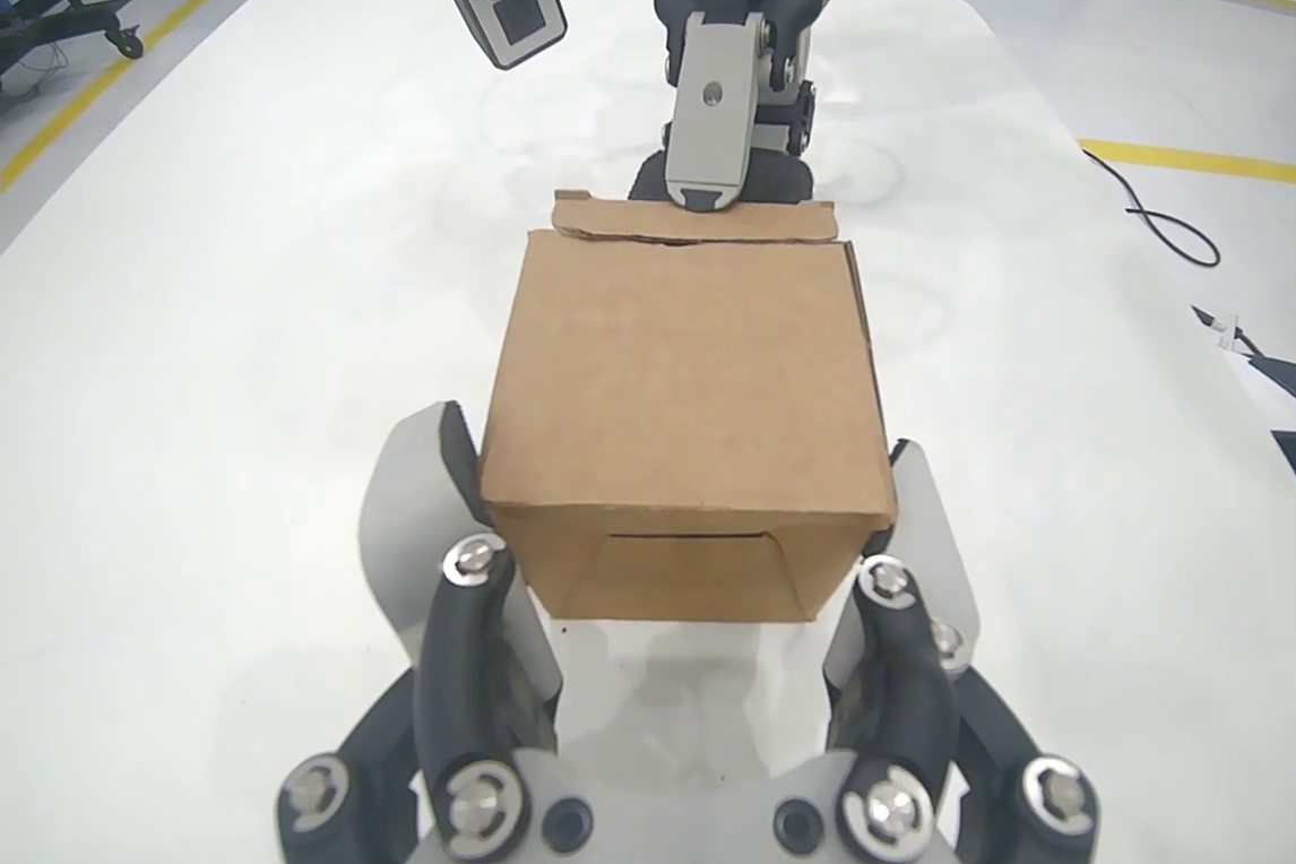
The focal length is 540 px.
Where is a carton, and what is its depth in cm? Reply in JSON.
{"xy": [676, 369], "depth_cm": 11.6}
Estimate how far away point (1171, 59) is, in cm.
175.3
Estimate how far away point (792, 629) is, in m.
0.165
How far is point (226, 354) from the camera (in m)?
0.206
